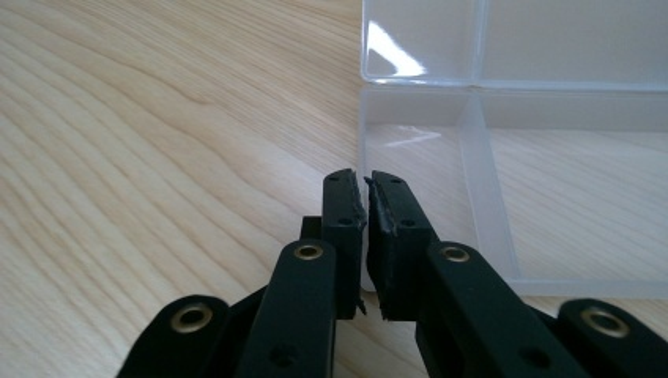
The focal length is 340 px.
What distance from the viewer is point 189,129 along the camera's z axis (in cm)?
14.1

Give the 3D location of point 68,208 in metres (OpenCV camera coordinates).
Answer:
(-0.097, 0.007, 0.124)

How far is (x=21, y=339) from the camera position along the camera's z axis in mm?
104

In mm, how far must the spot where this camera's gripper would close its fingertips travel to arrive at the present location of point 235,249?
45

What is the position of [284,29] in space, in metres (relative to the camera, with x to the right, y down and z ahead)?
(-0.025, -0.080, 0.171)

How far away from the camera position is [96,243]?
0.12 m

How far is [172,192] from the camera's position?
127 millimetres

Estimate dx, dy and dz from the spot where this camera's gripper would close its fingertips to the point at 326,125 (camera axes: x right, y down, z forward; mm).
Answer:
(-12, -33, 30)

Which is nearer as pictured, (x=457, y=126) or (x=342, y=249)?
(x=342, y=249)

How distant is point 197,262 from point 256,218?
2.4cm

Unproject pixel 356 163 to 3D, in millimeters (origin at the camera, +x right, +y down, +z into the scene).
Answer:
(9, -9, 125)

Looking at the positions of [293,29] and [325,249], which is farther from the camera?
[293,29]

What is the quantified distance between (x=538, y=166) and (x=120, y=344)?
0.15 m

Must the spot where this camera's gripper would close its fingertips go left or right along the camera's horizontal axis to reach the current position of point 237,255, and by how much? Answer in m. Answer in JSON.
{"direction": "left", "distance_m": 0.042}

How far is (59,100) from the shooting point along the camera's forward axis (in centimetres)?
14.8

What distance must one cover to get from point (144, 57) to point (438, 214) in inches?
5.93

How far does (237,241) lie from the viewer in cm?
11.9

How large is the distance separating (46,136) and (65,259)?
58 millimetres

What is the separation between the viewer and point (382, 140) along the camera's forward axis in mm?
135

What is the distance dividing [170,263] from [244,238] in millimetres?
26

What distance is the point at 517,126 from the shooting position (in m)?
0.14

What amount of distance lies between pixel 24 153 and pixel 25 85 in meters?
0.04

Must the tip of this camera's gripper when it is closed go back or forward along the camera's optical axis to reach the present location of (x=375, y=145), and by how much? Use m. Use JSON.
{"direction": "forward", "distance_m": 0.020}

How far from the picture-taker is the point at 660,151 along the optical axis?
0.12 meters

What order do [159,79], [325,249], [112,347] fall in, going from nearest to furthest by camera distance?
[325,249]
[112,347]
[159,79]

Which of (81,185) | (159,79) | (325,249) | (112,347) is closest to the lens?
(325,249)

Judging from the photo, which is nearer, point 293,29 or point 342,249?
point 342,249
